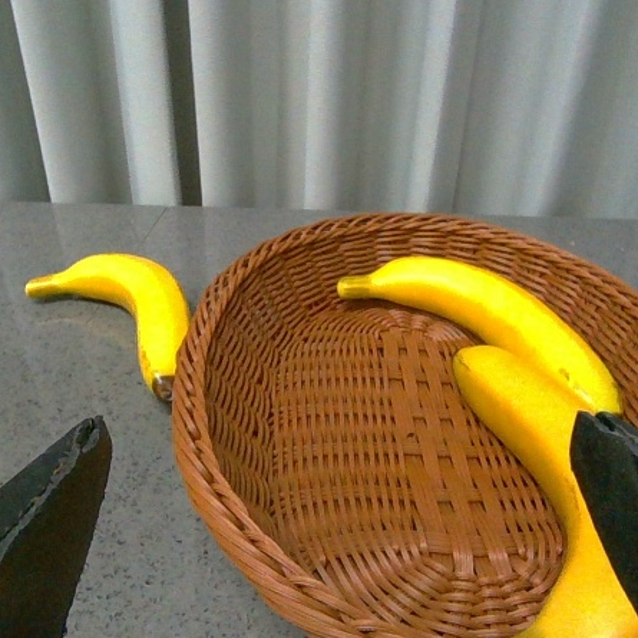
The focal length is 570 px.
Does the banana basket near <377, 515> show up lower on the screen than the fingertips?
Yes.

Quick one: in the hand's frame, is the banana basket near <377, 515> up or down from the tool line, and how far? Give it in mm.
You'd move 149 millimetres down.

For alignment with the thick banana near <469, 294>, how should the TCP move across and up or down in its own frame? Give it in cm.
The gripper should go 11.7 centimetres to the right and 11.4 centimetres down.

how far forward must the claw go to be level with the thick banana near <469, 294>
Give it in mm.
About 251 millimetres.

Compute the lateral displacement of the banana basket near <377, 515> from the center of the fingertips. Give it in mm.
38 millimetres to the right.

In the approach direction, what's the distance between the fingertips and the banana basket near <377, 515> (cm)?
Around 10.3 centimetres forward.

